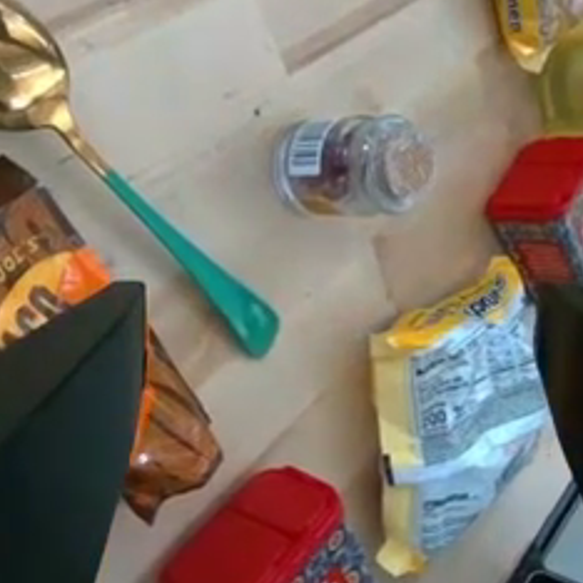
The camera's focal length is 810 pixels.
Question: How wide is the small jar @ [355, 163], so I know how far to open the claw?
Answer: roughly 3.9 cm

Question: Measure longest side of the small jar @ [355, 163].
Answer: roughly 6.5 cm

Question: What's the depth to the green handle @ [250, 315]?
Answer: roughly 32.1 cm

